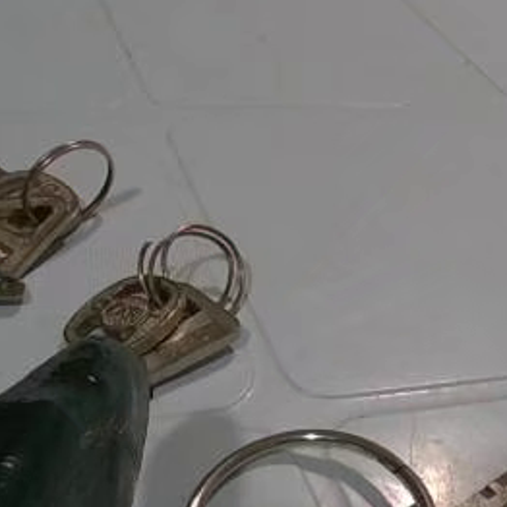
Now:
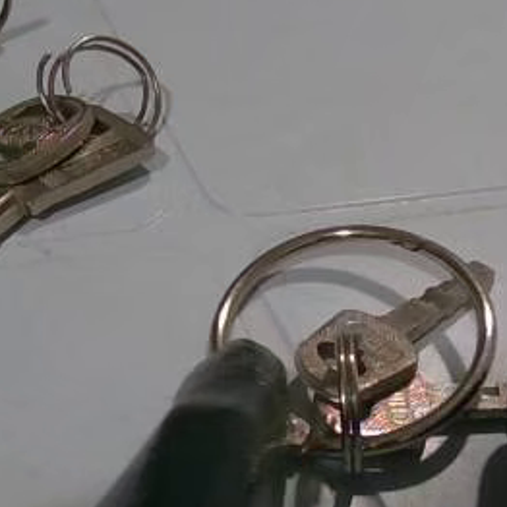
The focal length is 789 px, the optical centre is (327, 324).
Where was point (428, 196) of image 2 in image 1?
[485, 380]
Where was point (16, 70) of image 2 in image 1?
[114, 244]
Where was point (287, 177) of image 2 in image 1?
[357, 357]
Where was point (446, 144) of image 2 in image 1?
[500, 326]
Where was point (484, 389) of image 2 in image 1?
out of view
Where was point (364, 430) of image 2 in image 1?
out of view
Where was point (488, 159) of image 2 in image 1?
out of view
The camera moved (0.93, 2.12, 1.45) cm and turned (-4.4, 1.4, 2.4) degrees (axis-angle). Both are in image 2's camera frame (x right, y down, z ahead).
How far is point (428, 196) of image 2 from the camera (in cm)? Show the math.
Same point in image 1: (485, 380)
Lens distortion: small
Without the rotation = (485, 380) rotated by (4.4, -1.4, -2.4) degrees = (466, 313)
Parallax in y = 313 - 196 = 117 px
Pixels from centre = 313 - 324 = -11 px
Depth = (focal length * move down - pixels from centre * move ahead) / parallax = (789 * 2.12 - (-11) * 1.45) / 117 = (1672.68 - (-15.95)) / 117 = 1688.63 / 117 = 14.4 cm
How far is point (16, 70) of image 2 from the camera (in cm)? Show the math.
Same point in image 1: (114, 244)
Lens distortion: small
Without the rotation = (114, 244) rotated by (4.4, -1.4, -2.4) degrees = (86, 191)
Parallax in y = 191 - 70 = 121 px
Pixels from centre = 191 - 324 = -133 px
Depth = (focal length * move down - pixels from centre * move ahead) / parallax = (789 * 2.12 - (-133) * 1.45) / 121 = (1672.68 - (-192.85)) / 121 = 1865.53 / 121 = 15.4 cm
